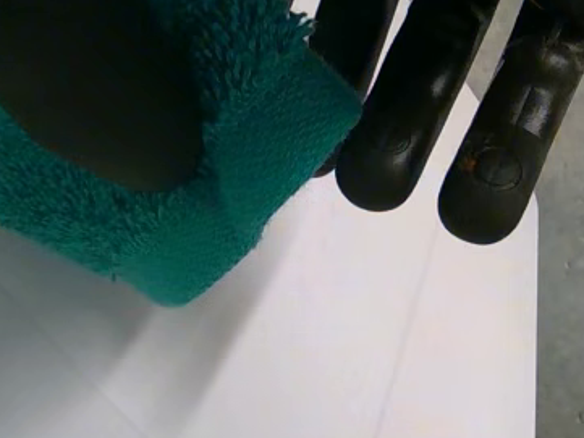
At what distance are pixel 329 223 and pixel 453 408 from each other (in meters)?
0.113

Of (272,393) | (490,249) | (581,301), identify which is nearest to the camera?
(272,393)

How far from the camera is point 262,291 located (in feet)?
0.790

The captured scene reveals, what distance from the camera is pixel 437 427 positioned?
29.7 cm

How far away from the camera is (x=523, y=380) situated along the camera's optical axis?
1.321ft

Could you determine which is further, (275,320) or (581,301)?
(581,301)

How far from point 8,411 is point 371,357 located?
6.46 inches

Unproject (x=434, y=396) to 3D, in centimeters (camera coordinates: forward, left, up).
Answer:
(30.6, -6.8, -8.6)

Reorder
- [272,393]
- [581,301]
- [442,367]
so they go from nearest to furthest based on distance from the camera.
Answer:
[272,393]
[442,367]
[581,301]

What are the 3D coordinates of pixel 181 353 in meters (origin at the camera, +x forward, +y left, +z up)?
(0.199, 0.034, -0.042)

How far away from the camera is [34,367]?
6.32 inches

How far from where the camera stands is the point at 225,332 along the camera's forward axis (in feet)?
0.711

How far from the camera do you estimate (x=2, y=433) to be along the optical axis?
14.8 cm

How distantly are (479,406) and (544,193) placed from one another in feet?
1.294

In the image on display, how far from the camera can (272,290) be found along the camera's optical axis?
246mm

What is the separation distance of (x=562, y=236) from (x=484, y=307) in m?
0.337

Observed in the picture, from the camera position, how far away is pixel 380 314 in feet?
0.985

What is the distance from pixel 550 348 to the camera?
759 millimetres

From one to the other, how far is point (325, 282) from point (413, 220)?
11.5 centimetres

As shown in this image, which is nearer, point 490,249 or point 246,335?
point 246,335

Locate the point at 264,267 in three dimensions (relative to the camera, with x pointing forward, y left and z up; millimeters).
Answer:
(248, 11, -19)

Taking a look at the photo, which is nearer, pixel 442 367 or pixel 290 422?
pixel 290 422

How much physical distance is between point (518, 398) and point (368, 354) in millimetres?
158
